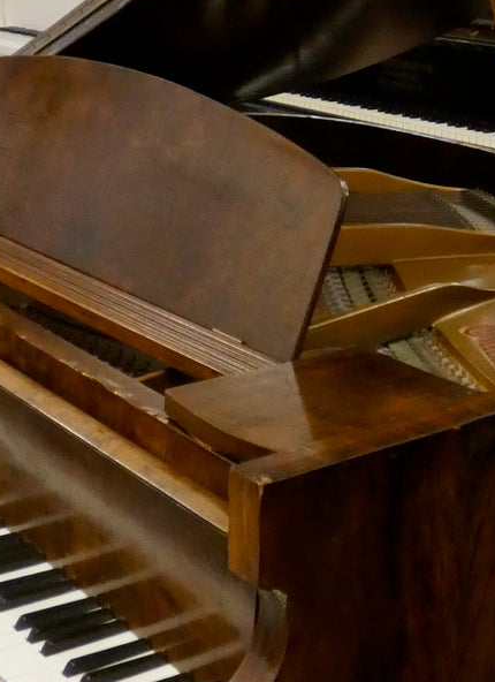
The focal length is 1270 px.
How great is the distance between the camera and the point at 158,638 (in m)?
1.29

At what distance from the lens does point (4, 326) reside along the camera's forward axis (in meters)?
1.55

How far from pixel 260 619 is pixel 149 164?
2.25 ft

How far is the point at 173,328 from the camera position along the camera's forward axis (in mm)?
1459

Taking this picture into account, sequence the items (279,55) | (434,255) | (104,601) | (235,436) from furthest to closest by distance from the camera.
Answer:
1. (279,55)
2. (434,255)
3. (104,601)
4. (235,436)

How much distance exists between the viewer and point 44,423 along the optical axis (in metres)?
1.41

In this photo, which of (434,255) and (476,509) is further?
(434,255)

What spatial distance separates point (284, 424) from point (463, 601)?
0.87 feet

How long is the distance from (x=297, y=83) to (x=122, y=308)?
114 centimetres

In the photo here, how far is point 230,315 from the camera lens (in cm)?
144

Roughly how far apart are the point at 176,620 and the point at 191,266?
435mm

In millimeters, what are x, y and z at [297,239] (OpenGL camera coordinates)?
(53, 106, -1374)

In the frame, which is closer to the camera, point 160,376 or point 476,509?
point 476,509

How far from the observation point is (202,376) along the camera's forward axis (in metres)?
1.38

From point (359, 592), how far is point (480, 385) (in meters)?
0.50

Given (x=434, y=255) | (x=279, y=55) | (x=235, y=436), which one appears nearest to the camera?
(x=235, y=436)

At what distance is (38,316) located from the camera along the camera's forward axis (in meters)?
1.92

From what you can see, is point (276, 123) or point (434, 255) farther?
point (276, 123)

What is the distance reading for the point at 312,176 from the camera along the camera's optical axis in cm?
139

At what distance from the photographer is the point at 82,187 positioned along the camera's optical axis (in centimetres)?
171

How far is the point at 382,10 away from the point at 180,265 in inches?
37.5

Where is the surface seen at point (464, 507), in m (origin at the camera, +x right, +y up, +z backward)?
(0.21, -0.16, -1.21)

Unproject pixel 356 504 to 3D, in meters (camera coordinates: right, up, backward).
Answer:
(0.10, -0.14, -1.11)
